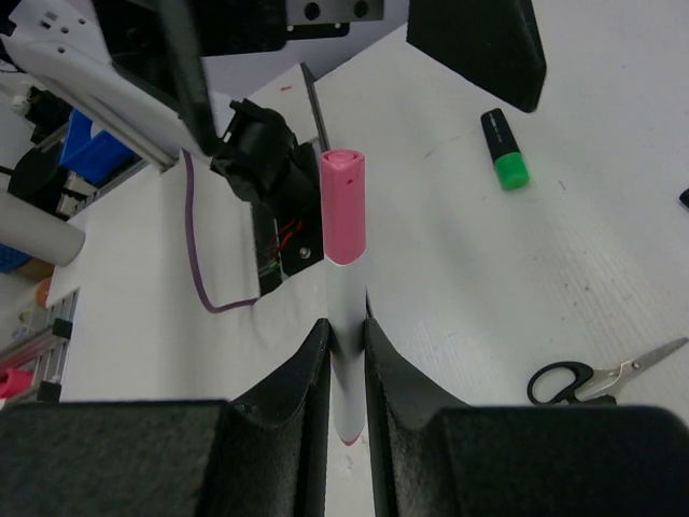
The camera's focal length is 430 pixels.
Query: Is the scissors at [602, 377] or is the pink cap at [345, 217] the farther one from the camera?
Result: The scissors sits farther back.
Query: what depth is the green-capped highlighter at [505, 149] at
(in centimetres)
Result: It's roughly 42cm from the lens.
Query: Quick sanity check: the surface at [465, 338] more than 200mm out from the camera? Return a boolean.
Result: true
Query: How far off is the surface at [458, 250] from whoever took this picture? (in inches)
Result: Estimated at 17in.
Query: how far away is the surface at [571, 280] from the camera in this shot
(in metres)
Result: The depth is 0.35m.
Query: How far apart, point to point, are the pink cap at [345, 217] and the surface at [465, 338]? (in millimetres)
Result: 293mm
